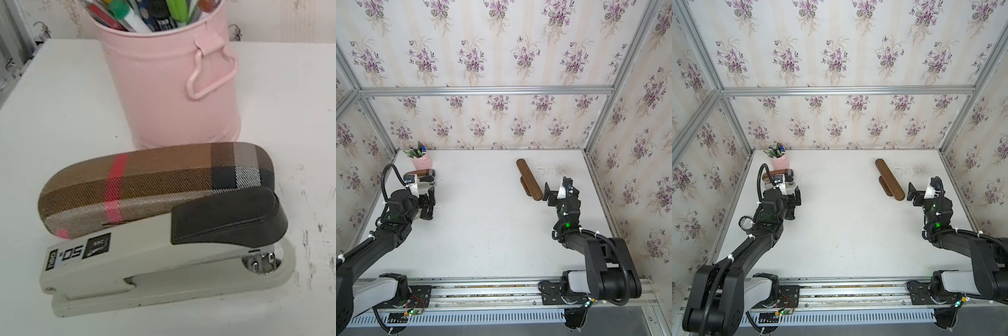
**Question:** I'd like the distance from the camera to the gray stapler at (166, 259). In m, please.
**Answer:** 0.265

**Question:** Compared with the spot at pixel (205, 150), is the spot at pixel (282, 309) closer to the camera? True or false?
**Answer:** True

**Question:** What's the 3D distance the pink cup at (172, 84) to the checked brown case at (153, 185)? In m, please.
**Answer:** 0.064

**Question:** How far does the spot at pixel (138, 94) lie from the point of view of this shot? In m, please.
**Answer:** 0.319

